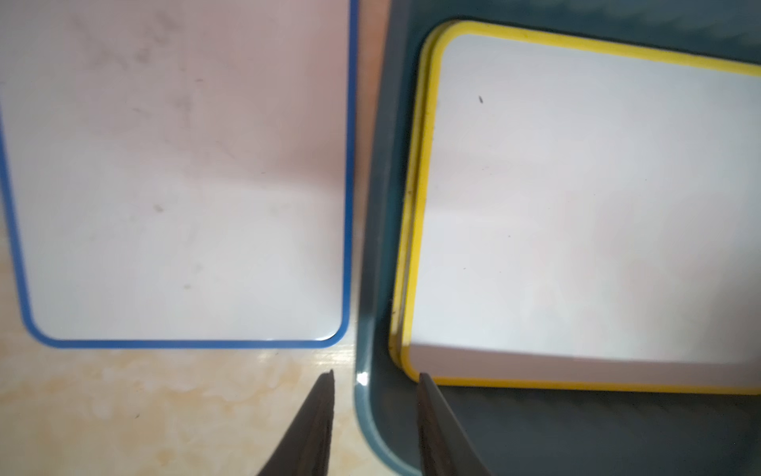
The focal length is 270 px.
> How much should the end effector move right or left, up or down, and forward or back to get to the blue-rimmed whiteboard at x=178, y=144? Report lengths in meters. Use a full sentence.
Expressed in the hand's own frame, the displacement to the blue-rimmed whiteboard at x=178, y=144 is 0.122 metres left, 0.060 metres up and 0.108 metres forward.
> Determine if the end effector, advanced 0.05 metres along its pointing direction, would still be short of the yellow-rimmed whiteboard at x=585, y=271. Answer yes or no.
Yes.
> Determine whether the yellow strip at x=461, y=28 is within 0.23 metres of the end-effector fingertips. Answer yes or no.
Yes.
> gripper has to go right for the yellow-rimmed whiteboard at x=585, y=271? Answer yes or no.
Yes.
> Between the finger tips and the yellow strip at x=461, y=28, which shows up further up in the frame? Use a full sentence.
The yellow strip at x=461, y=28 is further up in the frame.
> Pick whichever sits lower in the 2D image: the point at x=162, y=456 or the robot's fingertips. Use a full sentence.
In the 2D image, the point at x=162, y=456 appears lower than the robot's fingertips.
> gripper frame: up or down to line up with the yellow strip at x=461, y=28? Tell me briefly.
You'd move up.
